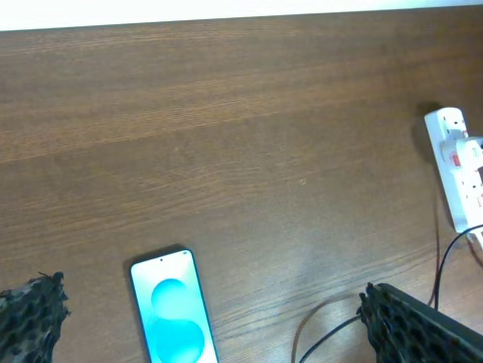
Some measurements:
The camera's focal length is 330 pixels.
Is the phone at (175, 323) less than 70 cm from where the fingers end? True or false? True.
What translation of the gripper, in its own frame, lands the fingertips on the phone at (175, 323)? 5.1 cm to the left, 23.6 cm down, 19.3 cm forward.
